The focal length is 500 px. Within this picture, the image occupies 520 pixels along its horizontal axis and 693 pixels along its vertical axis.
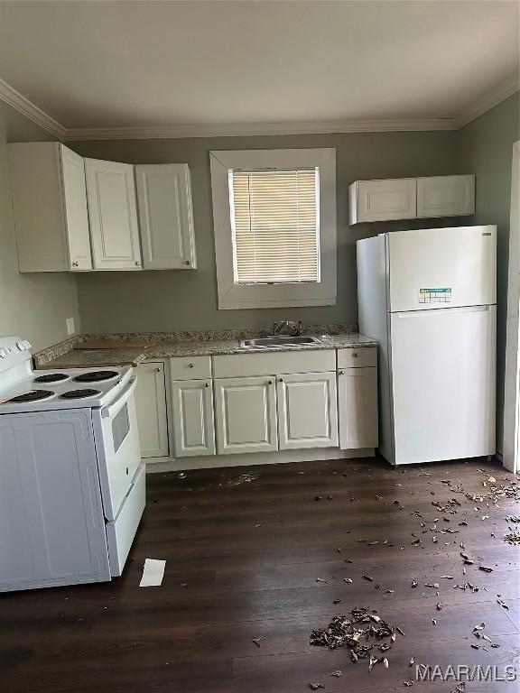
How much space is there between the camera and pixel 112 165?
132 inches

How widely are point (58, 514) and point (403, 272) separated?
238cm

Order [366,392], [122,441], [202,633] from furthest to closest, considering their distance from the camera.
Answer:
[366,392]
[122,441]
[202,633]

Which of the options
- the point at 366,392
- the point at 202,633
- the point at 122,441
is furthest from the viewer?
the point at 366,392

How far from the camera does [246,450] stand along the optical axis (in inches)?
137

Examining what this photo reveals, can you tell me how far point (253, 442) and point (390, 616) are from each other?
5.44 feet

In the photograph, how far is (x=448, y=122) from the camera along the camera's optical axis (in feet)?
12.5

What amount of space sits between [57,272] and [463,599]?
9.54 ft

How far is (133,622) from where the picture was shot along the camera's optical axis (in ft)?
6.66

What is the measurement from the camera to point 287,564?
2365 millimetres

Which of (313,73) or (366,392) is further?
(366,392)

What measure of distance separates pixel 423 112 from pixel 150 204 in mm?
2070

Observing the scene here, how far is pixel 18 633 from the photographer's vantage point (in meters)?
1.99

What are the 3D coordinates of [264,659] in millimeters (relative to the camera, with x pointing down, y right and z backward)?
(1130, 18, -1799)

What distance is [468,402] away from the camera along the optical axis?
3.32m

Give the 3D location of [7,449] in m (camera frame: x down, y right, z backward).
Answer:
(0.44, -1.08, -2.14)

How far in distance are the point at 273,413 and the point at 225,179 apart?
1796 mm

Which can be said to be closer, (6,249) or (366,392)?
(6,249)

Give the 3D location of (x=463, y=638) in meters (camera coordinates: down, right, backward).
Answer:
(1.08, 0.75, -1.84)

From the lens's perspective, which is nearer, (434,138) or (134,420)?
(134,420)

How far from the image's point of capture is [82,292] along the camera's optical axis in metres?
3.81

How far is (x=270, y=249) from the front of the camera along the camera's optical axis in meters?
3.90

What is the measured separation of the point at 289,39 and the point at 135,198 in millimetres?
1596
